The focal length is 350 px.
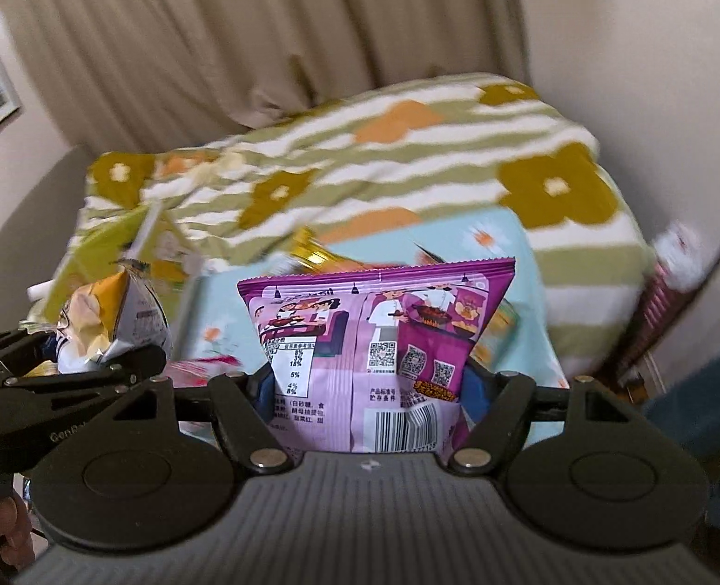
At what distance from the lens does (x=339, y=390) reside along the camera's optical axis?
0.110m

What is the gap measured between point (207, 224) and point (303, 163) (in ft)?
1.119

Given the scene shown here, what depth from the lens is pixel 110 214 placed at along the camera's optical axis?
104.4 cm

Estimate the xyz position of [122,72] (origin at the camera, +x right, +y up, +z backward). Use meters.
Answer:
(-1.049, 0.944, -1.004)

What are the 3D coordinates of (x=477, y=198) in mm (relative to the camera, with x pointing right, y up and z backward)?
(242, 195, -667)

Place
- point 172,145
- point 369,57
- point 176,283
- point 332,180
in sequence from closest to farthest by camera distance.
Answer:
1. point 176,283
2. point 332,180
3. point 369,57
4. point 172,145

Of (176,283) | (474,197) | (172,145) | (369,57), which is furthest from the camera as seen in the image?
(172,145)

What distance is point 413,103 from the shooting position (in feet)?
3.177

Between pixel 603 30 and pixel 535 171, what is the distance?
42.3cm

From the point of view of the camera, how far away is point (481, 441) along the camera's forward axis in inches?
2.50

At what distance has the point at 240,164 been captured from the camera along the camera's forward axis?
1069mm

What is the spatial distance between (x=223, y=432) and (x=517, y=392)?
0.240ft

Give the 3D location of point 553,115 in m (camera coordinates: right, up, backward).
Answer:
(0.552, 0.504, -0.779)

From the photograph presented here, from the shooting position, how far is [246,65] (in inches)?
40.16

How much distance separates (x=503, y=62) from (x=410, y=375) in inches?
51.84

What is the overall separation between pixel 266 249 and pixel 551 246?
59.6 cm

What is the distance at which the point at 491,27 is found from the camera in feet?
2.870

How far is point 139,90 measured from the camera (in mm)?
1099

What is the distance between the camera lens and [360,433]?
105 millimetres

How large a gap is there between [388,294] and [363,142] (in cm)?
94.3

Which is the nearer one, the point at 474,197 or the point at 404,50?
the point at 474,197

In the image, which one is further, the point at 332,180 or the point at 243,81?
the point at 243,81

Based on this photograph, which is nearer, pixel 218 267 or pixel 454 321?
pixel 454 321
